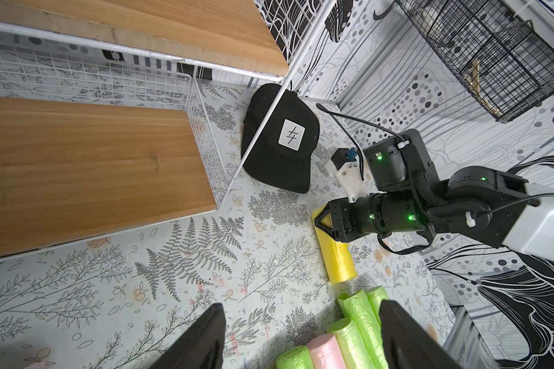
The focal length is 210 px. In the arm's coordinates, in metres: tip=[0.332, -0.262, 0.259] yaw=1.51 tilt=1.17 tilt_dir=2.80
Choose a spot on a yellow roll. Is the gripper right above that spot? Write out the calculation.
Yellow roll: pixel (335, 253)
Spot straight below the gripper: (193, 336)
Gap right in the picture ≈ 0.205 m
Gap up in the picture ≈ 0.123 m
Picture right, in the arm's axes = (cos(yaw), sin(yaw)) = (cos(1.51), sin(1.51)) = (0.061, 0.998)
Picture up, in the arm's axes = (-sin(yaw), cos(yaw)) = (-0.998, 0.061)
Move = gap right × picture right + gap up × picture up = 0.205 × (0.061, 0.998) + 0.123 × (-0.998, 0.061) = (-0.110, 0.212) m
Target = tip + move = (0.332, -0.262) + (-0.110, 0.212) = (0.222, -0.050) m
Length of the move = √((-0.110)² + 0.212²) = 0.239 m
Lined up (within 0.02 m)? 0.239 ≥ 0.02, so no
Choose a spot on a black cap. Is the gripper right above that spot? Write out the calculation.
Black cap: pixel (279, 161)
Spot straight below the gripper: (193, 336)
Gap right in the picture ≈ 0.085 m
Gap up in the picture ≈ 0.288 m
Picture right, in the arm's axes = (cos(yaw), sin(yaw)) = (cos(1.51), sin(1.51)) = (0.061, 0.998)
Picture up, in the arm's axes = (-sin(yaw), cos(yaw)) = (-0.998, 0.061)
Move = gap right × picture right + gap up × picture up = 0.085 × (0.061, 0.998) + 0.288 × (-0.998, 0.061) = (-0.282, 0.102) m
Target = tip + move = (0.332, -0.262) + (-0.282, 0.102) = (0.050, -0.160) m
Length of the move = √((-0.282)² + 0.102²) = 0.300 m
Lined up (within 0.02 m)? 0.300 ≥ 0.02, so no
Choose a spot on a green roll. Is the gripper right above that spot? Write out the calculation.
Green roll: pixel (356, 358)
Spot straight below the gripper: (193, 336)
Gap right in the picture ≈ 0.230 m
Gap up in the picture ≈ -0.024 m
Picture right, in the arm's axes = (cos(yaw), sin(yaw)) = (cos(1.51), sin(1.51)) = (0.061, 0.998)
Picture up, in the arm's axes = (-sin(yaw), cos(yaw)) = (-0.998, 0.061)
Move = gap right × picture right + gap up × picture up = 0.230 × (0.061, 0.998) + (-0.024) × (-0.998, 0.061) = (0.038, 0.228) m
Target = tip + move = (0.332, -0.262) + (0.038, 0.228) = (0.370, -0.034) m
Length of the move = √(0.038² + 0.228²) = 0.231 m
Lined up (within 0.02 m)? 0.231 ≥ 0.02, so no
